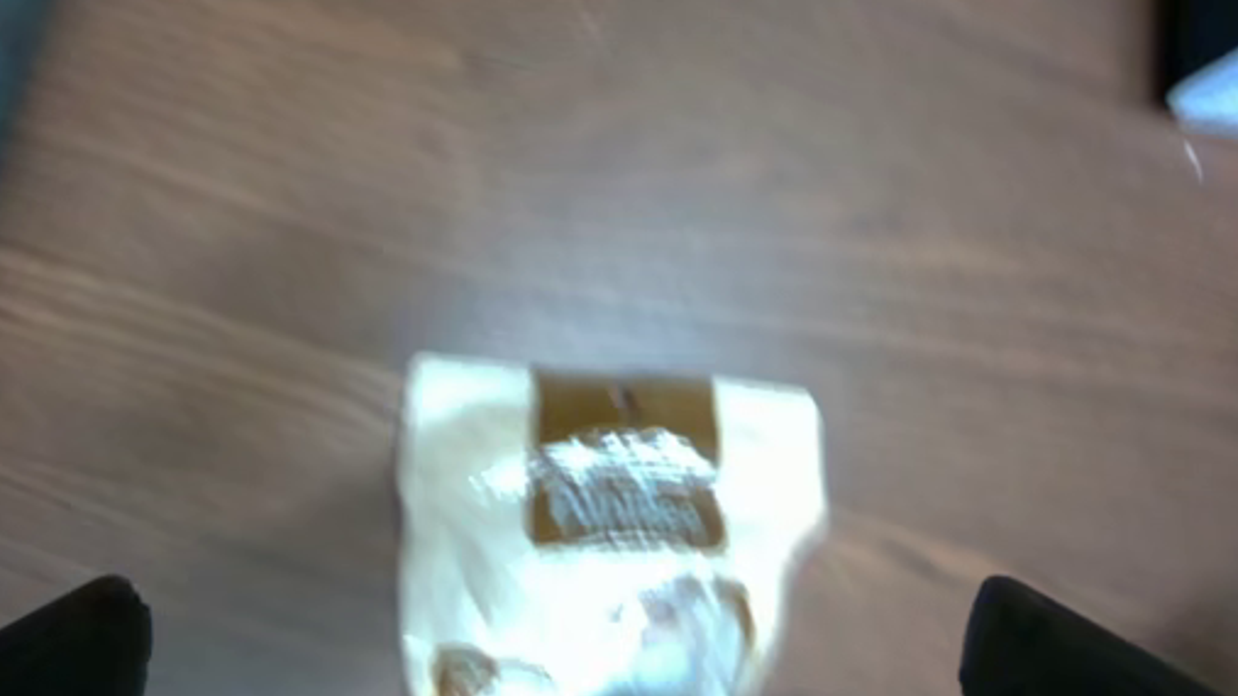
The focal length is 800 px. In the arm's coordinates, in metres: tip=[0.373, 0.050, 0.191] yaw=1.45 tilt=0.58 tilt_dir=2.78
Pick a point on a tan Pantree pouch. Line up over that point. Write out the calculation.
Tan Pantree pouch: at (614, 494)
Going straight down, the gripper lands at: (454, 493)
Offset right in the image ≈ 0.058 m
Offset up in the image ≈ 0.000 m
Image right, in the arm's axes = (cos(yaw), sin(yaw)) = (cos(1.45), sin(1.45)) = (0.121, 0.993)
Image up, in the arm's axes = (-sin(yaw), cos(yaw)) = (-0.993, 0.121)
Move = offset right × image right + offset up × image up = 0.058 × (0.121, 0.993) + 0.000 × (-0.993, 0.121) = (0.007, 0.058) m
Goal = tip + move = (0.373, 0.050) + (0.007, 0.058) = (0.380, 0.108) m
Length of the move = √(0.007² + 0.058²) = 0.058 m
Lined up before the move (within 0.02 m)? 0.058 ≥ 0.02, so no
